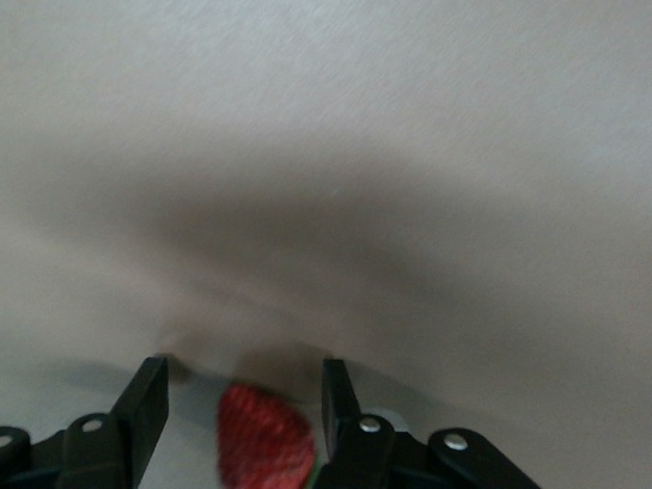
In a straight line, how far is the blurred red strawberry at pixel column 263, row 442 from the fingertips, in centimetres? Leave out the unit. 2.6
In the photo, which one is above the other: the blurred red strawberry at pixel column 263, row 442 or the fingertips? the fingertips
